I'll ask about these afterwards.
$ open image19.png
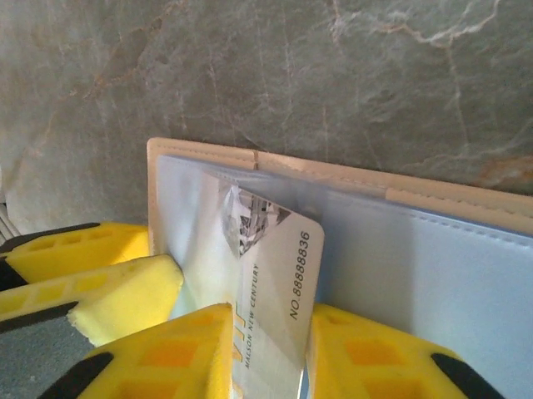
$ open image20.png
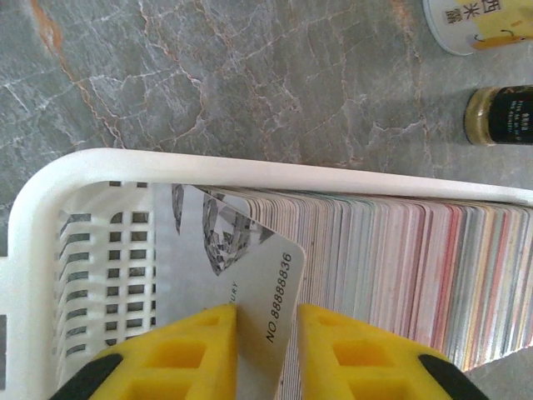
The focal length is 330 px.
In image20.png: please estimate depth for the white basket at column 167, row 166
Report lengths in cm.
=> 9.1
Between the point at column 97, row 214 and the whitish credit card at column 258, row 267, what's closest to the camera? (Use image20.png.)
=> whitish credit card at column 258, row 267
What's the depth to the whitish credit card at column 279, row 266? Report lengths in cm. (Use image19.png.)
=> 8.5
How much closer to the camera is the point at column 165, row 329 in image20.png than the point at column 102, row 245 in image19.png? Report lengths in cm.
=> 6.6
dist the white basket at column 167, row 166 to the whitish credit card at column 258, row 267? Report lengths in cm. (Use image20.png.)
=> 3.8
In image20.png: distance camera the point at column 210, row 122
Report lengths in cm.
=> 13.6
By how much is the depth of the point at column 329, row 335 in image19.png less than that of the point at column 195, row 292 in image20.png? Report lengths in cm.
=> 3.5
